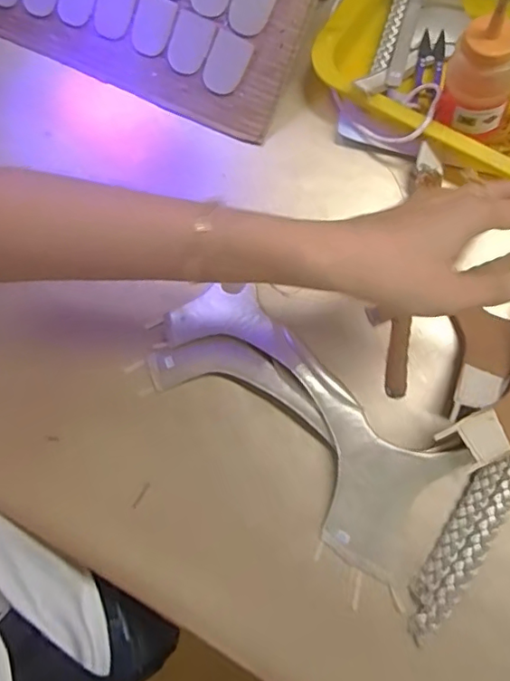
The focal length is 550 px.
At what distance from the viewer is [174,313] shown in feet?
1.35

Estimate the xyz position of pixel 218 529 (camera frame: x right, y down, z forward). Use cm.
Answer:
(-2.0, 10.3, 39.9)

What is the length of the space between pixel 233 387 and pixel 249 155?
17.6 cm

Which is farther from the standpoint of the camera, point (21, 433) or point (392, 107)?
point (21, 433)

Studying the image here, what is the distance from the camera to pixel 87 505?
1.344 ft

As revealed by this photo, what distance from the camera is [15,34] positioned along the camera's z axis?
438 mm

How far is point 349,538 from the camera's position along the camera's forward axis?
0.39 metres

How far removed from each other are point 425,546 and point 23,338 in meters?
0.30

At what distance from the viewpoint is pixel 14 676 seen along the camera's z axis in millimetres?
410

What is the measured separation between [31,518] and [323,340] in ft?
0.71

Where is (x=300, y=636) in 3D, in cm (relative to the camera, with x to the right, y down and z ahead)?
(3.1, 15.6, 38.8)

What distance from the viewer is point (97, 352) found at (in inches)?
16.47

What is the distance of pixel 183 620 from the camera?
0.40m

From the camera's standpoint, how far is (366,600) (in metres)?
0.39

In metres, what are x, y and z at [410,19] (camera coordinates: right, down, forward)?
(0.135, -0.280, 0.408)

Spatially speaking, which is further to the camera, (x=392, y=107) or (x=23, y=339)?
(x=23, y=339)

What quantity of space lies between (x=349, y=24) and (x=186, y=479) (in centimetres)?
35.4

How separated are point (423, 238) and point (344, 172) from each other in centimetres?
16.3

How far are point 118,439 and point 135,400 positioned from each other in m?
0.03

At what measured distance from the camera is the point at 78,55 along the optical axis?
43.2 cm
